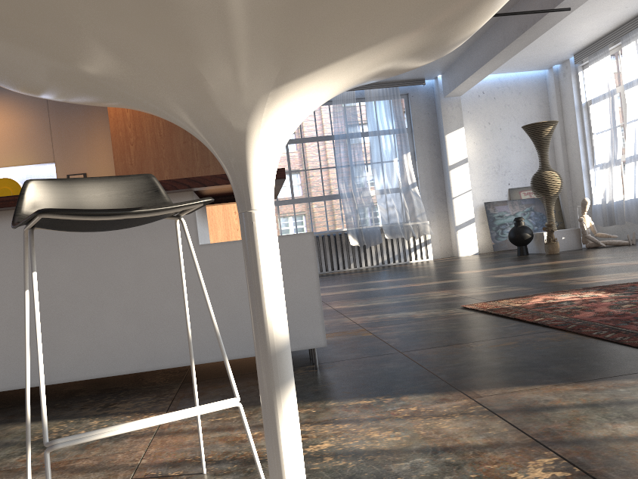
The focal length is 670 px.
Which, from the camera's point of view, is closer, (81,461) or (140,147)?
(81,461)

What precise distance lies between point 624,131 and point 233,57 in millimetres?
13786

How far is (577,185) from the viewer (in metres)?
14.6

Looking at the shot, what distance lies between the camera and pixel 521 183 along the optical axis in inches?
597

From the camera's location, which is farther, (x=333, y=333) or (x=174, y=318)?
(x=333, y=333)

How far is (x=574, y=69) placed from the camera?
1435cm

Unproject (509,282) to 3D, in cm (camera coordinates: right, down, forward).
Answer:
(192, 43, 667)

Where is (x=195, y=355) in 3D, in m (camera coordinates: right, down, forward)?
(-0.57, 0.54, 3.12)

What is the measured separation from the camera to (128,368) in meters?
3.09

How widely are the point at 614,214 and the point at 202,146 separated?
10.3m

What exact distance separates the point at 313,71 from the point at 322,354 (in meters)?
2.90

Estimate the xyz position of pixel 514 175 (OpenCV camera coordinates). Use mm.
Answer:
(4450, -1463, 15151)

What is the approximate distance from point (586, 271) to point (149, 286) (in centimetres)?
523

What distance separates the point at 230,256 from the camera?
124 inches

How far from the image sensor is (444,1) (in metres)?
0.81

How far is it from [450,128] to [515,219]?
3.49 metres

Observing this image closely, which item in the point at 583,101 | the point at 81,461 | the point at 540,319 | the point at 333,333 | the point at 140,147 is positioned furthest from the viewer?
the point at 583,101

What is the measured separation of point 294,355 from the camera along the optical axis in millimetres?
3727

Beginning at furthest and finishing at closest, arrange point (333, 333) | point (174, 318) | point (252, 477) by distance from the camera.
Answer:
point (333, 333)
point (174, 318)
point (252, 477)

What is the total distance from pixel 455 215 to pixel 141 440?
507 inches

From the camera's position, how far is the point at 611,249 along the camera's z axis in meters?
10.4

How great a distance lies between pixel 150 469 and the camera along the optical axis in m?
1.95

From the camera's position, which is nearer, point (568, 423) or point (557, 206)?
point (568, 423)
